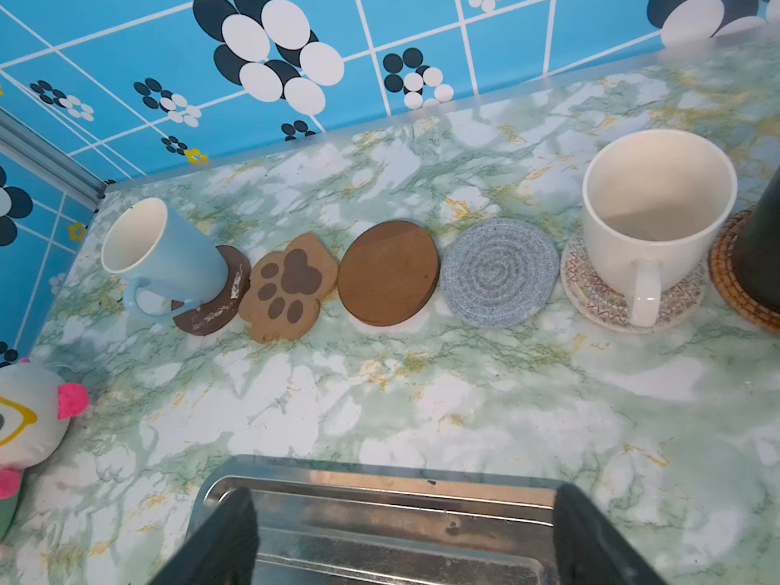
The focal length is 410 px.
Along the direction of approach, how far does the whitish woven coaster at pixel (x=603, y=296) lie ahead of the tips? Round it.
The whitish woven coaster at pixel (x=603, y=296) is 23 cm ahead.
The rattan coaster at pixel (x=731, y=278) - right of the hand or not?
yes
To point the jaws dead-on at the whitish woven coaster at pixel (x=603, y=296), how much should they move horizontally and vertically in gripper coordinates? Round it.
To line the gripper up with the whitish woven coaster at pixel (x=603, y=296) in its own frame, it should move 17 cm right and 8 cm down.
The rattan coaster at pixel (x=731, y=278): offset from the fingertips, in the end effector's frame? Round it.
The fingertips will meet the rattan coaster at pixel (x=731, y=278) after a gripper-frame move of 26 cm right, 5 cm down and 22 cm forward.
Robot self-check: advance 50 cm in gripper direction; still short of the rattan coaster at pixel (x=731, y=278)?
no
